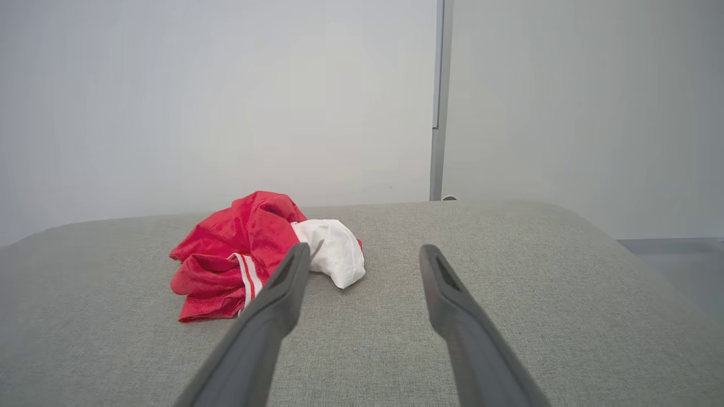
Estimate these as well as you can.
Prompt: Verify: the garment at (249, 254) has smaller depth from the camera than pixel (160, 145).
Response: yes

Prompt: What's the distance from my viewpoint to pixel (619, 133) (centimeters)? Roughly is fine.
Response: That's 67 cm.

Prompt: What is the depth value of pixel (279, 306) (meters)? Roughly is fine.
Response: The depth is 0.08 m.

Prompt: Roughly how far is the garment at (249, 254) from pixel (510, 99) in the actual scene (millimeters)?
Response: My estimate is 646 mm.

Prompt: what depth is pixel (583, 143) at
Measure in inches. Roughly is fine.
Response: Depth: 27 in.

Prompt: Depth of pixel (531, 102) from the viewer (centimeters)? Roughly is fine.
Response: 64 cm from the camera.

